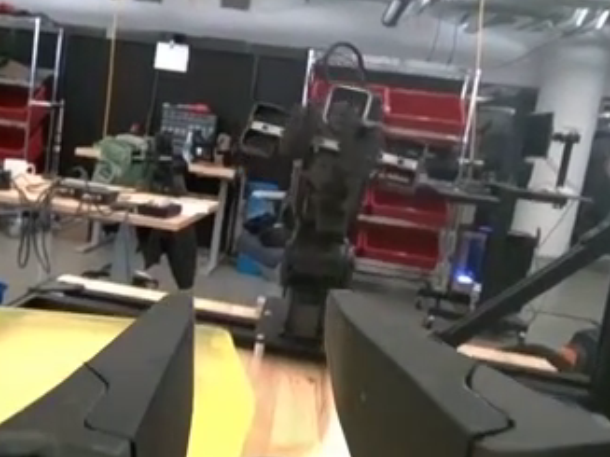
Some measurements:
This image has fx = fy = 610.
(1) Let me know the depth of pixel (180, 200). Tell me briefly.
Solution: Pixel (180, 200) is at a depth of 2.71 m.
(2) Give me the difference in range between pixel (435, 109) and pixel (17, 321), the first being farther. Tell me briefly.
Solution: Seen from the camera, pixel (435, 109) lies further off than pixel (17, 321) by about 3.89 m.
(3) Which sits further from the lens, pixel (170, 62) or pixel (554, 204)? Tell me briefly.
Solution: Between pixel (554, 204) and pixel (170, 62), the greater distance from the camera belongs to pixel (170, 62).
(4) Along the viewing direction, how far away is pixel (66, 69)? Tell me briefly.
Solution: From the lens, pixel (66, 69) is about 4.57 m away.
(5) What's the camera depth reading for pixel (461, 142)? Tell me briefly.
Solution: The distance between the lens and pixel (461, 142) is 4.24 m.
